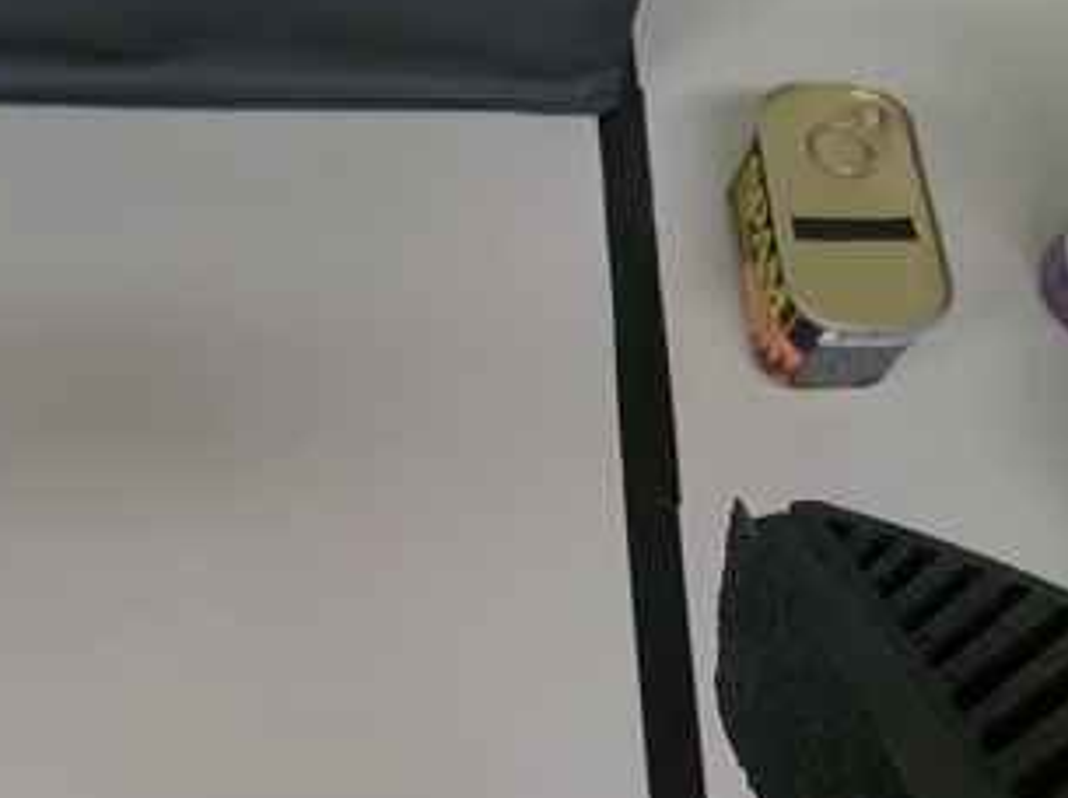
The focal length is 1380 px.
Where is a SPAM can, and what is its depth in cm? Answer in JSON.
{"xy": [849, 281], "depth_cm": 45.5}
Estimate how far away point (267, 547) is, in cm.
46.3
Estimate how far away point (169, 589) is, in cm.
45.6
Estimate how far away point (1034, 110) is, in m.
0.546
